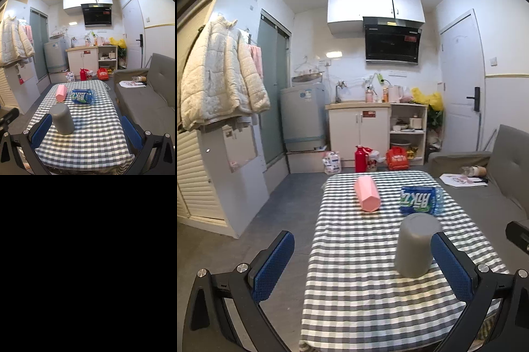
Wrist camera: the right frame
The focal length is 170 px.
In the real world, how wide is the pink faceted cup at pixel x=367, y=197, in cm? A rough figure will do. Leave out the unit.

6

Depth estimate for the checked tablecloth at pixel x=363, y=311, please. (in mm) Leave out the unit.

202

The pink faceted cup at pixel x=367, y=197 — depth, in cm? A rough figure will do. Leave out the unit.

41

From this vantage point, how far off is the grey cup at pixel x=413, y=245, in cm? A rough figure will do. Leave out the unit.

22

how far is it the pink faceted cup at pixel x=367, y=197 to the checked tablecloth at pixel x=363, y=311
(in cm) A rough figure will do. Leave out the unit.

27

